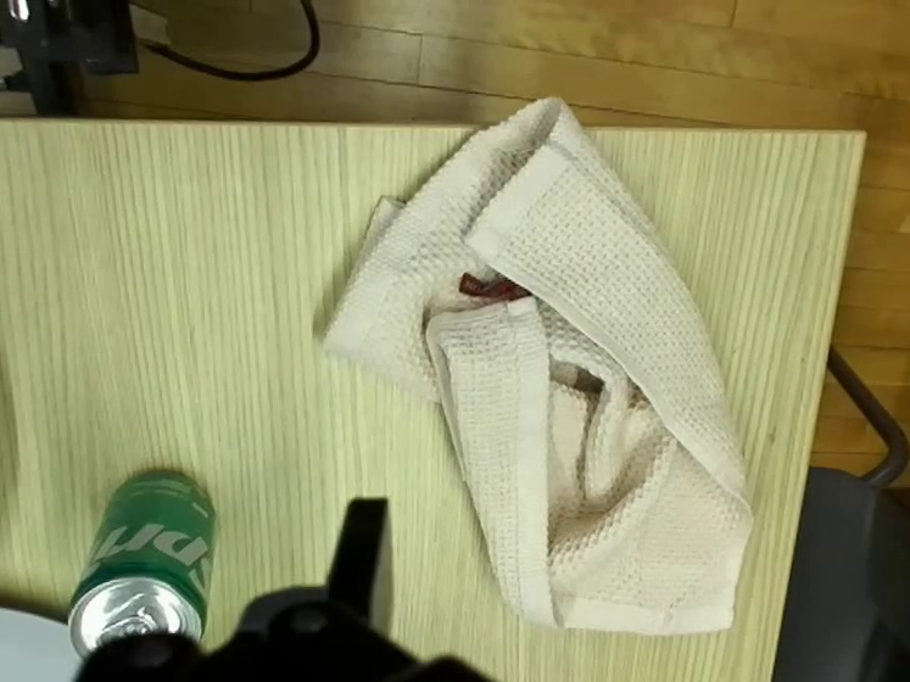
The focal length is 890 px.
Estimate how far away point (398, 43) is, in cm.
120.0
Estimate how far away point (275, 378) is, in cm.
46.1
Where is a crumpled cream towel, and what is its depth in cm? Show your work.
Location: (638, 280)
Endpoints: (464, 478), (698, 311)
Apparent size = sqrt((698 - 464)^2 + (478 - 311)^2) = 287 px
Actual size ≈ 15.6 cm
Depth = focal length * actual size / apparent size = 890 * 15.6 / 287 = 48.4 cm
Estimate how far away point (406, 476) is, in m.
0.50
